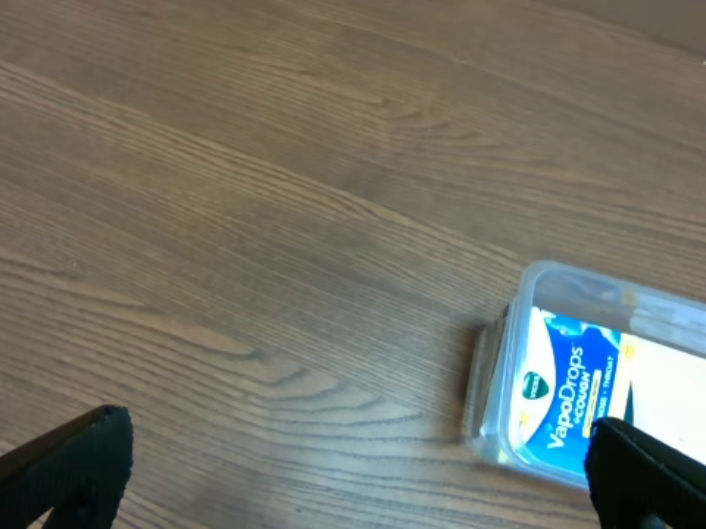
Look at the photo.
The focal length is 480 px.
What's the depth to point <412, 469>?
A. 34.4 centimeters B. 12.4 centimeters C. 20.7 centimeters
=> A
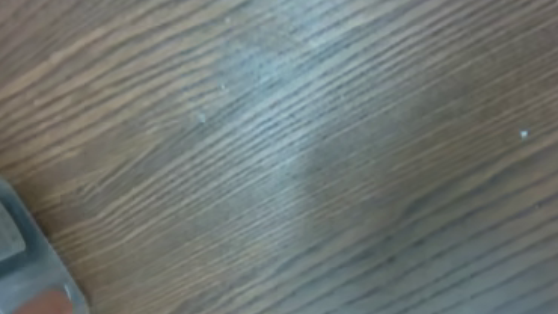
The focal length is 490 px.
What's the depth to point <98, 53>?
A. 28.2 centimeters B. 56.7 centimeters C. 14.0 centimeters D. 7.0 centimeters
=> A
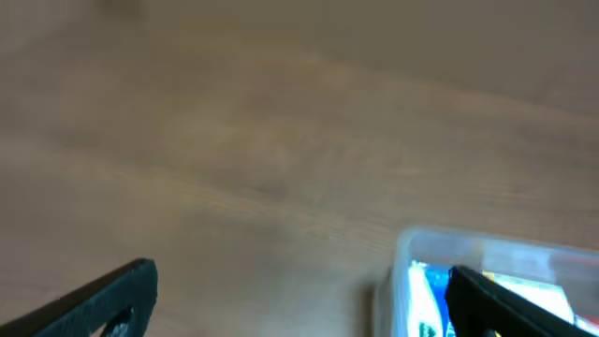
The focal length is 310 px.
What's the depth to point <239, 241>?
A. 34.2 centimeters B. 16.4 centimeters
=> A
